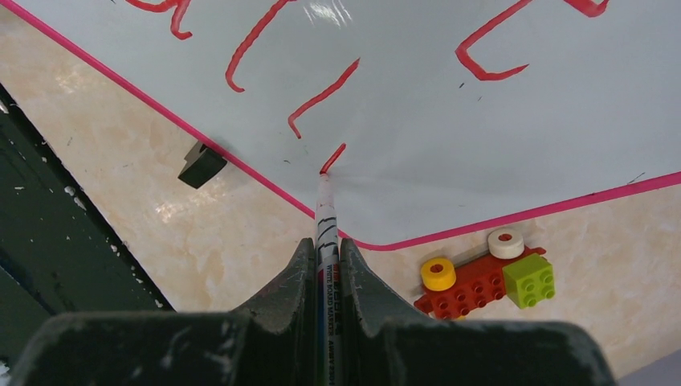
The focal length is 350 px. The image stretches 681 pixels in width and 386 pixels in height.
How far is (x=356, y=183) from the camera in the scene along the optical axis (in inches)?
7.75

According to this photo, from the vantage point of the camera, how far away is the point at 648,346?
0.427 m

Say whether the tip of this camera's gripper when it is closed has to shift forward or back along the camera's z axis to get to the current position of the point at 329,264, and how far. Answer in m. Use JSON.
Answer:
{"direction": "back", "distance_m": 0.031}

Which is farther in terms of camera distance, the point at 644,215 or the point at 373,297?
the point at 644,215

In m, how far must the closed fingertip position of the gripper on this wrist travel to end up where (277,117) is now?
0.068

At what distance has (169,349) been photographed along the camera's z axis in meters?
0.032

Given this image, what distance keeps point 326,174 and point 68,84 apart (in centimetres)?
15.5

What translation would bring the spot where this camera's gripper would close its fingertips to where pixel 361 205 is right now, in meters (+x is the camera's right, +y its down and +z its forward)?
(0.017, -0.015, 0.060)

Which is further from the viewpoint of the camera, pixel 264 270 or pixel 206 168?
pixel 264 270

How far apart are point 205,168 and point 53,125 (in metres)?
0.097

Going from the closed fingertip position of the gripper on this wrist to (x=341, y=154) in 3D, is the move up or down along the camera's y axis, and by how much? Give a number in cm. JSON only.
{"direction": "up", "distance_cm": 4.2}

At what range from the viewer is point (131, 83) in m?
0.170

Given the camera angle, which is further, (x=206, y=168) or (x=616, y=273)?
(x=616, y=273)

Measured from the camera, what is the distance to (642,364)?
1.448 feet

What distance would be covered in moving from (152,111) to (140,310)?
0.485 feet

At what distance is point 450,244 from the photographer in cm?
29.8

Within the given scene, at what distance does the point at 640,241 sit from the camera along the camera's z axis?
1.148ft

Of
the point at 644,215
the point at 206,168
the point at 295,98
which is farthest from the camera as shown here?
the point at 644,215

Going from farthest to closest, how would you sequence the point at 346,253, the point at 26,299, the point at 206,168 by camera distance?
the point at 26,299
the point at 206,168
the point at 346,253

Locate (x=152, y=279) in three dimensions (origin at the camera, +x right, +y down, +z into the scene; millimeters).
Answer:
(-137, 61, 250)

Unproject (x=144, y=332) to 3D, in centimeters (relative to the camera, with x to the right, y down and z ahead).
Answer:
(-1.9, 1.3, 3.3)

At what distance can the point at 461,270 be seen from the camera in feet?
0.971

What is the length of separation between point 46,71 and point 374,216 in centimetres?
20.3

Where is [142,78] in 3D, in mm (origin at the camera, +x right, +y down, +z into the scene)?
(-96, -57, 167)

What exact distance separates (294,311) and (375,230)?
0.156 metres

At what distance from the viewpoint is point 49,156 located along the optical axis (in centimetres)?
20.6

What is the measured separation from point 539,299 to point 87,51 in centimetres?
33.7
